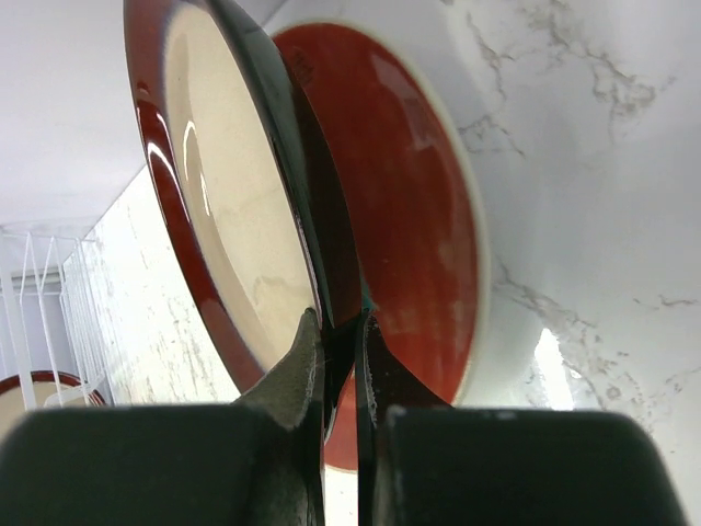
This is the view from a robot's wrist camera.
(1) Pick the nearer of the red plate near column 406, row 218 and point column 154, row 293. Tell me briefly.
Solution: Should be the red plate near column 406, row 218.
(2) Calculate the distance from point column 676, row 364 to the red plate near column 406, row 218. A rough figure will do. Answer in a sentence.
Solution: It comes to 10 cm.
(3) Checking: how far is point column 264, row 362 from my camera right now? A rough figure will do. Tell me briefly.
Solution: Somewhere near 24 cm.
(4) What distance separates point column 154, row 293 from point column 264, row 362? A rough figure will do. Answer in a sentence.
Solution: It's about 27 cm.
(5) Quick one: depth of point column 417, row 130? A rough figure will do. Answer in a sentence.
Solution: The depth is 16 cm.
